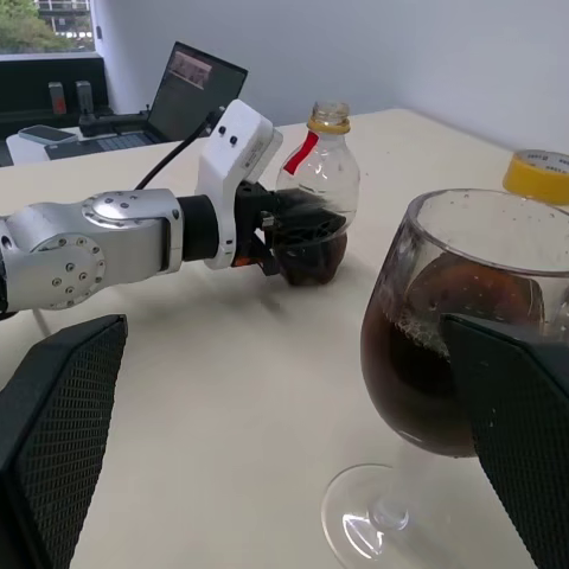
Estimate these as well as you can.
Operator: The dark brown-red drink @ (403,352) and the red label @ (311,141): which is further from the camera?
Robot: the red label
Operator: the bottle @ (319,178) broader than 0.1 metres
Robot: no
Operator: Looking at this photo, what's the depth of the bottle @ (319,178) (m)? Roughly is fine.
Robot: 0.36 metres
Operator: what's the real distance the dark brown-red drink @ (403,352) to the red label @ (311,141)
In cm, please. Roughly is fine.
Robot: 24 centimetres
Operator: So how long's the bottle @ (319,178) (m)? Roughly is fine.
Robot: 0.15 metres
